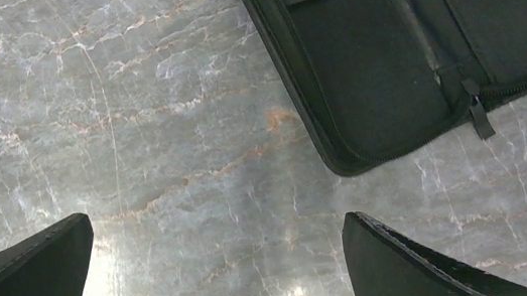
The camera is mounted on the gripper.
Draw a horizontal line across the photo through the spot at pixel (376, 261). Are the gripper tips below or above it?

above

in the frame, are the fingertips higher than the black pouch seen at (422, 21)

no

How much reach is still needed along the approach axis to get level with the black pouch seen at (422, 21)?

15.1 cm

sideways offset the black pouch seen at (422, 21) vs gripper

12.1 cm right

